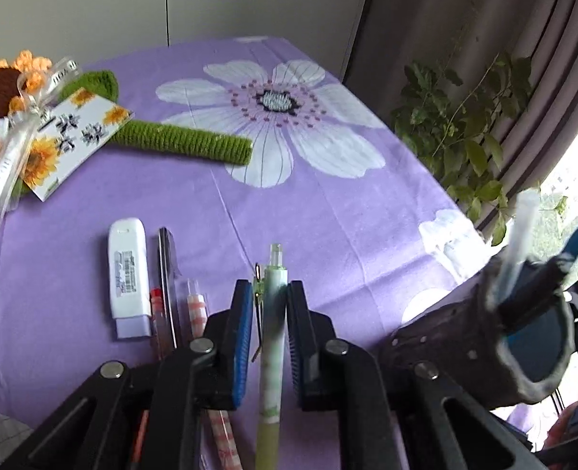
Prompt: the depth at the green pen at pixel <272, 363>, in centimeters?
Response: It's 12.0 centimeters away.

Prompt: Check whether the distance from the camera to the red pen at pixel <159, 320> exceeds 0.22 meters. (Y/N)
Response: N

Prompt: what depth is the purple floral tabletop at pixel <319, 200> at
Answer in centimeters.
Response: Approximately 23.0 centimeters.

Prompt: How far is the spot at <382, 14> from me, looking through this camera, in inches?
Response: 25.1 inches, roughly.

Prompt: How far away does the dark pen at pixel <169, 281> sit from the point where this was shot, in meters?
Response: Roughly 0.166 meters.

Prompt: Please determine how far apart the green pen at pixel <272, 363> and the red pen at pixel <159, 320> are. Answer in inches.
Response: Close to 2.9 inches.

